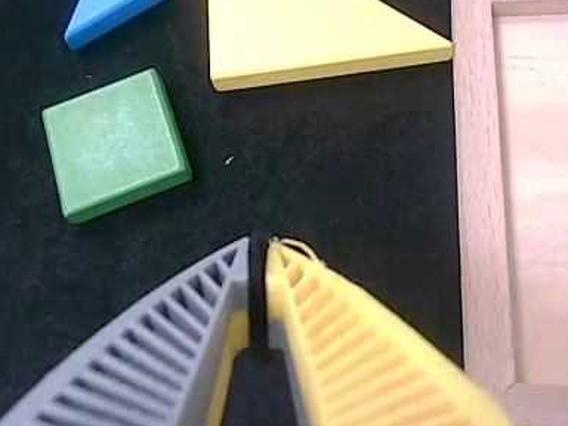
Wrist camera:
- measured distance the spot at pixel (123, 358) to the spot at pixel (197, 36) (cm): 12
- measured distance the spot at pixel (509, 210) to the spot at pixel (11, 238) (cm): 13
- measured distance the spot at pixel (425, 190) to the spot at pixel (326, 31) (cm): 5
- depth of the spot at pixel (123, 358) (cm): 10
